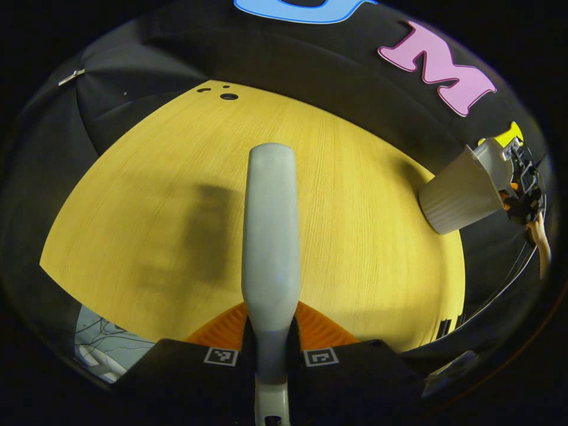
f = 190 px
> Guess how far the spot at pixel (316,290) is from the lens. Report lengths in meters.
Roughly 0.250 meters.
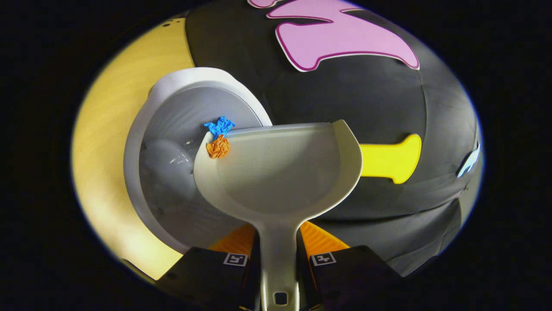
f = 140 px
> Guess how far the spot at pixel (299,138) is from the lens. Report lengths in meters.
Roughly 0.189 meters.
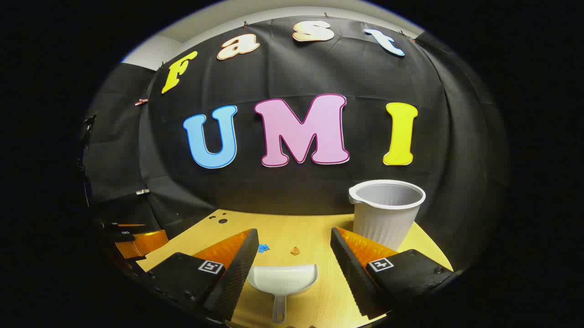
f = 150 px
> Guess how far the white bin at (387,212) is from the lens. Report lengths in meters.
Roughly 0.278 meters.
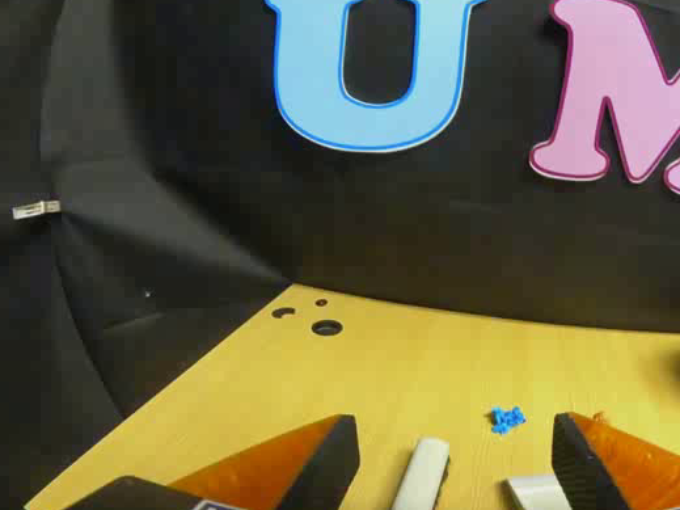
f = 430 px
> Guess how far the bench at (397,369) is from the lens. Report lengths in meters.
Roughly 0.590 meters.
